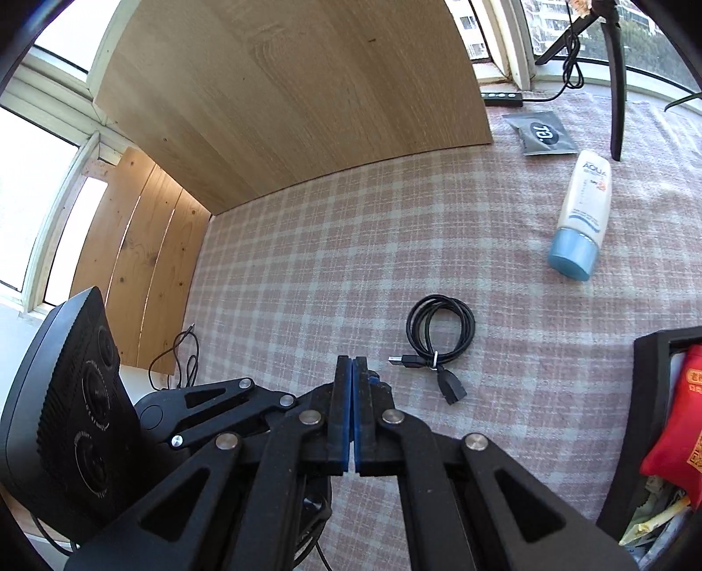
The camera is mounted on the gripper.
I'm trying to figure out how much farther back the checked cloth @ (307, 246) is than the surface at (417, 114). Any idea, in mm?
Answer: Around 97 mm deeper.
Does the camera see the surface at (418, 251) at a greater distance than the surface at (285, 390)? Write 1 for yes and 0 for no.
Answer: 0
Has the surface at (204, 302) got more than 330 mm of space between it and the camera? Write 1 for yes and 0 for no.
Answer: 1
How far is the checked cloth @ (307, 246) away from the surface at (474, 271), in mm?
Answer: approx 200 mm
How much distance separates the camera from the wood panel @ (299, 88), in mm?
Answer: 230 mm or so.
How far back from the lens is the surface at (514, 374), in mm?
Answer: Approximately 176 mm.
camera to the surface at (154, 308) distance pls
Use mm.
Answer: Depth: 421 mm.
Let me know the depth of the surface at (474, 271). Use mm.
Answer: Depth: 217 mm.
